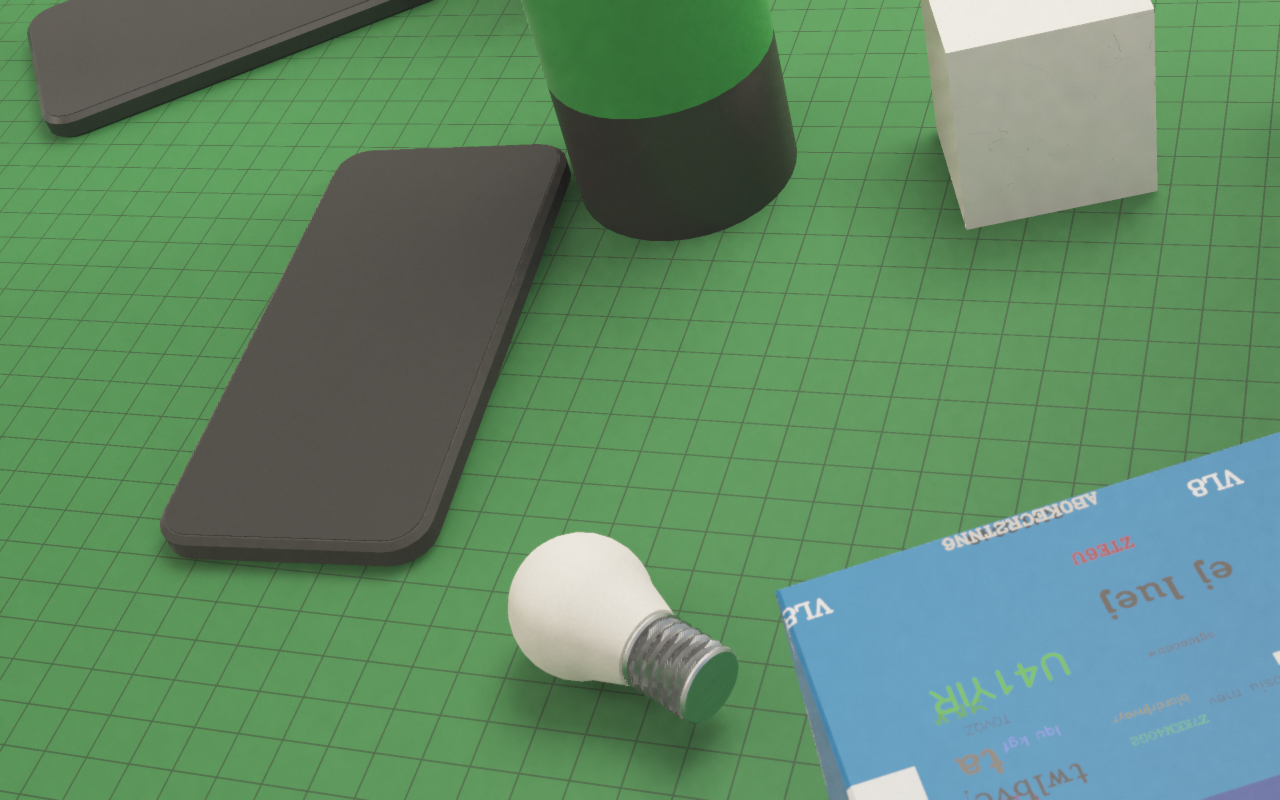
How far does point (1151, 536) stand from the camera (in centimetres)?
29.1

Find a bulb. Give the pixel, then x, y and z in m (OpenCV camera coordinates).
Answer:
[614, 627], at (-0.005, 0.045, 0.355)

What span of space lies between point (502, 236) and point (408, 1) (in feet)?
0.451

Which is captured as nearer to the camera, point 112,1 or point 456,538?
point 456,538

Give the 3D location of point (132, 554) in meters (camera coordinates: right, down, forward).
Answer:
(-0.122, 0.037, 0.433)

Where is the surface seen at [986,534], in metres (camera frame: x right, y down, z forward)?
(0.057, 0.022, 0.299)

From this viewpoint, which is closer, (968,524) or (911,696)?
(911,696)

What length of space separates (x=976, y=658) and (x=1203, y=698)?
34 mm

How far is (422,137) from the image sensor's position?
528 mm

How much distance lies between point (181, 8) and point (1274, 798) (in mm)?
456

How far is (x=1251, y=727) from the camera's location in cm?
26.4

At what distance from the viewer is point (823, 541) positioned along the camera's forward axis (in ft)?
1.278

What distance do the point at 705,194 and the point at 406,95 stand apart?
5.04 inches

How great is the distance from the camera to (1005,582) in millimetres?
291

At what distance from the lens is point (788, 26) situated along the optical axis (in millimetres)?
528

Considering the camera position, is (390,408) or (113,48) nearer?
(390,408)

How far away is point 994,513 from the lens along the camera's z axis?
38.5 cm

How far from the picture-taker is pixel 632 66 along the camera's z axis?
432 mm
